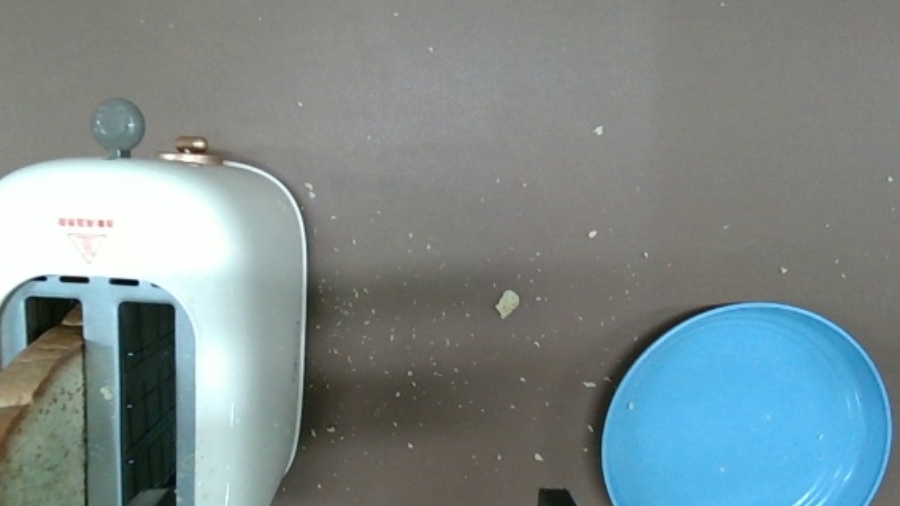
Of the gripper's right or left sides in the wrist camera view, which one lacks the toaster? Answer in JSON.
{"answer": "right"}

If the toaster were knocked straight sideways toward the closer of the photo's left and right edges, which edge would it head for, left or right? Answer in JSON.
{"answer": "left"}

